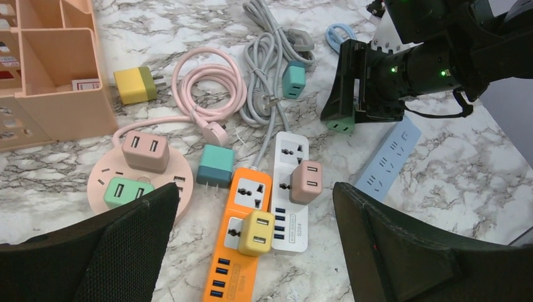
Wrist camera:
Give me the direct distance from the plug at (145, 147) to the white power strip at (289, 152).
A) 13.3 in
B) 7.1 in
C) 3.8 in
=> B) 7.1 in
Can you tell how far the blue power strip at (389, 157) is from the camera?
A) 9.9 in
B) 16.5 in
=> B) 16.5 in
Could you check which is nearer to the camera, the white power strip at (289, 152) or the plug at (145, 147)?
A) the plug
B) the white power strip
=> A) the plug
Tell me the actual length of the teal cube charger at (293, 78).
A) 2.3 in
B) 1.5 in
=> A) 2.3 in
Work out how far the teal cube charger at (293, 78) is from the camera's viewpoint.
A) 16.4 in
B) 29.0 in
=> A) 16.4 in
